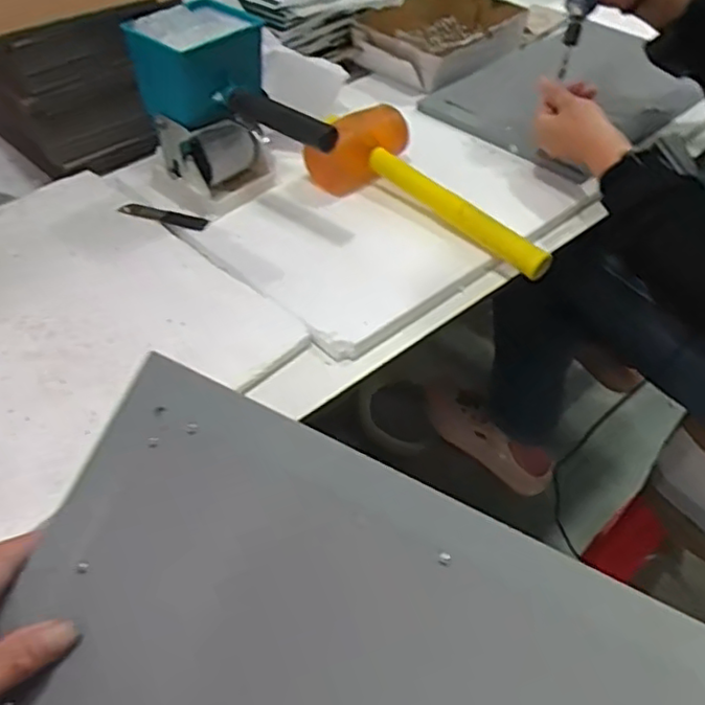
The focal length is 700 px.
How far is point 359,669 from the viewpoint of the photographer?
0.381 metres

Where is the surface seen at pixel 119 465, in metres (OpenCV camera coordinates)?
(-0.136, 0.067, 0.410)

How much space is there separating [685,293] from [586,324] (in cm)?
46.7

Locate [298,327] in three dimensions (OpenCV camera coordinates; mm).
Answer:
(-47, -21, 610)

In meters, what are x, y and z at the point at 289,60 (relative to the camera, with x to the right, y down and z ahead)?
(-0.068, -0.316, 0.755)

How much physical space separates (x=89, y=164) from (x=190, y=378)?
19.21 inches

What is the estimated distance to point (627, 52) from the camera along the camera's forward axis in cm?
97.8

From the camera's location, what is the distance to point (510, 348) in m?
1.171

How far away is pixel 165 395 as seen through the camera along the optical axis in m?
0.415

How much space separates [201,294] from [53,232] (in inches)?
8.50

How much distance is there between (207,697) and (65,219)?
540 mm

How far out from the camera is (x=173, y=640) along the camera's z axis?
1.275ft

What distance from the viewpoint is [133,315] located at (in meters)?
0.610

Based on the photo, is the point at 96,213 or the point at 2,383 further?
the point at 96,213

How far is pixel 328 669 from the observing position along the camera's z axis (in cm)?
38.2

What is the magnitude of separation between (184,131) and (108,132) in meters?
0.151

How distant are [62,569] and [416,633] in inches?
7.91

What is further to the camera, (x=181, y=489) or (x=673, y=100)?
(x=673, y=100)

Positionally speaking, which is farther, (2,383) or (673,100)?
(673,100)

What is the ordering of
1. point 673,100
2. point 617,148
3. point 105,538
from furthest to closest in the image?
point 673,100 → point 617,148 → point 105,538

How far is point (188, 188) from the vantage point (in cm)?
72.8

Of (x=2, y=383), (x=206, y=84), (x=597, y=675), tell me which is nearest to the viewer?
(x=597, y=675)

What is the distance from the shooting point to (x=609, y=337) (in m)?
1.149
